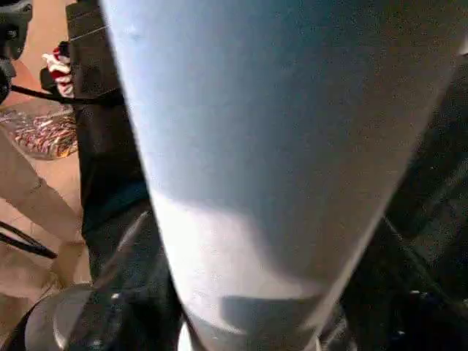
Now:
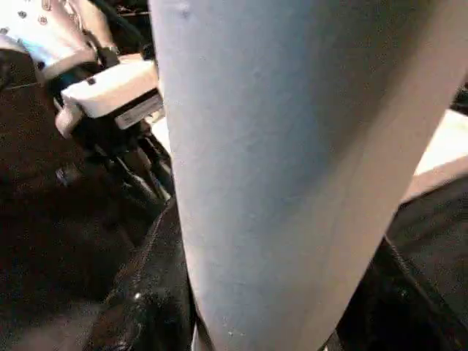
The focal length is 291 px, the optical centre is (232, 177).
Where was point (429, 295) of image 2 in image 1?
on the gripper
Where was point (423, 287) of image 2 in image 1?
on the gripper
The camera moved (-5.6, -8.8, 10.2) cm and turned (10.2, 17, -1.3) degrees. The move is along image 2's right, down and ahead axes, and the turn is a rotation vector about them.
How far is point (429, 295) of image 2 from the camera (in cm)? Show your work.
Match in image 1: it moves with the camera, so can't triangulate
Depth ≈ 6.0 cm
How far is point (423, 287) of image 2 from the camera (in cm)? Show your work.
Match in image 1: it moves with the camera, so can't triangulate
Depth ≈ 6.2 cm
